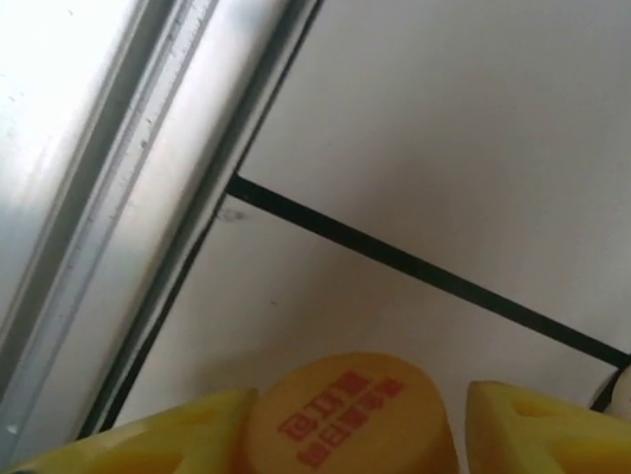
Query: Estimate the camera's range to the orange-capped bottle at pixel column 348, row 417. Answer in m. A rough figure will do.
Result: Around 0.08 m.
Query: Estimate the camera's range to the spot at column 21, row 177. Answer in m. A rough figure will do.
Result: Around 0.09 m.
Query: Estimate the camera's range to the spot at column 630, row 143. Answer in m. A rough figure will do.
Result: Around 0.10 m.
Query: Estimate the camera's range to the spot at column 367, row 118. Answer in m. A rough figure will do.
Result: Around 0.10 m.
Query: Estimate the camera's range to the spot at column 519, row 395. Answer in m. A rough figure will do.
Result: Around 0.08 m.
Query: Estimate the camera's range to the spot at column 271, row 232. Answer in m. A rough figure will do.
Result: Around 0.10 m.
